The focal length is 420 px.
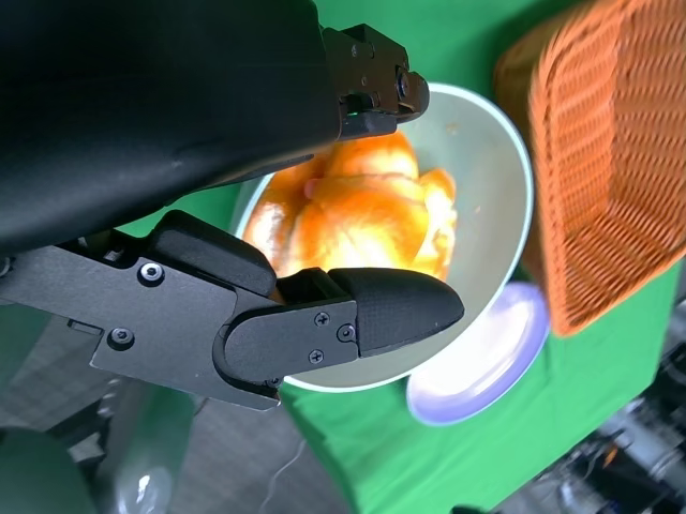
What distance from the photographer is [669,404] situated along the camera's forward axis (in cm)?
170.5

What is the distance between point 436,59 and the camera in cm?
29.7

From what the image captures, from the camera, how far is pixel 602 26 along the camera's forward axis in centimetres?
23.9

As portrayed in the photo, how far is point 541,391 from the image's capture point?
24.63 inches

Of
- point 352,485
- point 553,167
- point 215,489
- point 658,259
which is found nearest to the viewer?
point 553,167

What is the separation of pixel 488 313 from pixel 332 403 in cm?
19.4

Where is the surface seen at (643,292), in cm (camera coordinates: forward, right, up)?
(60.5, 42.7, -5.0)

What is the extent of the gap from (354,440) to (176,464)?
211 millimetres

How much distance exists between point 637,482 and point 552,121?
3.120 metres

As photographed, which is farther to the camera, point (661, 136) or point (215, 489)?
point (215, 489)

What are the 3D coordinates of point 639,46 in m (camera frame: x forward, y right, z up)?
(0.337, 0.235, 0.173)

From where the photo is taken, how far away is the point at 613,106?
0.383 m

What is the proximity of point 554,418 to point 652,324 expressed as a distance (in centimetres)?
21.9

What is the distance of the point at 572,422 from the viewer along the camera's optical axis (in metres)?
0.738

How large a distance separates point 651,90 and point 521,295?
0.228 m

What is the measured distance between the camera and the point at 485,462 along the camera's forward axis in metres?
0.663

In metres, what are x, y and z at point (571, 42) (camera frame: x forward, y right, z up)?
(0.241, 0.129, 0.126)

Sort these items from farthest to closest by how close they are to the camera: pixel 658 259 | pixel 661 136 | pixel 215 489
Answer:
pixel 215 489 > pixel 658 259 > pixel 661 136

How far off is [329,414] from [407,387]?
0.288 feet

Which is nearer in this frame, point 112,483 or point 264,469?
point 112,483

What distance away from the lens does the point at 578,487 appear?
2.971 metres

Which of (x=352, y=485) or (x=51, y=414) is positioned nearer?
(x=352, y=485)

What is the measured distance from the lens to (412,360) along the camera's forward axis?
337 millimetres
